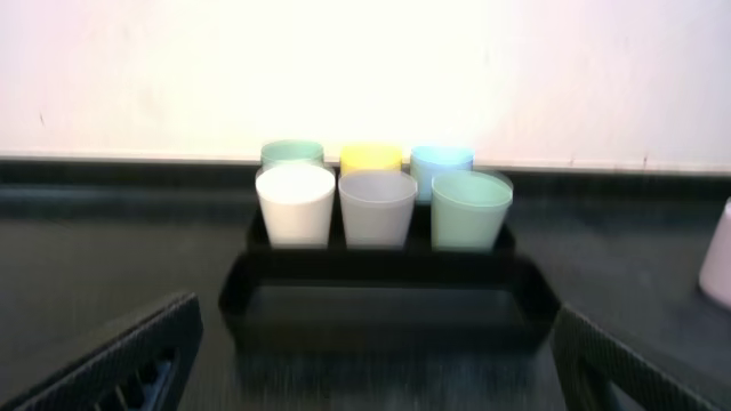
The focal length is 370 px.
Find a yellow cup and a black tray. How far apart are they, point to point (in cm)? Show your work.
Yellow cup: pixel (361, 155), depth: about 41.7 cm
Black tray: pixel (354, 300), depth: about 33.2 cm
Gap across the image: about 14.2 cm
Depth gap = 41.7 - 33.2 = 8.5 cm
Straight-line distance = sqrt(gap across the image^2 + depth gap^2) = sqrt(14.2^2 + 8.5^2) = 16.5 cm
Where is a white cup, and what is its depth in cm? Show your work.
Pixel: (295, 186)
Opposite edges: (260, 206), (331, 206)
Size in pixels = 331 - 260 = 71 px
True size: about 6.5 cm
Depth = focal length * true size / size in pixels = 370 * 6.5 / 71 = 33.9 cm
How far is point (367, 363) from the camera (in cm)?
27.6
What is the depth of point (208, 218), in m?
0.452
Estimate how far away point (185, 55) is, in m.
0.431
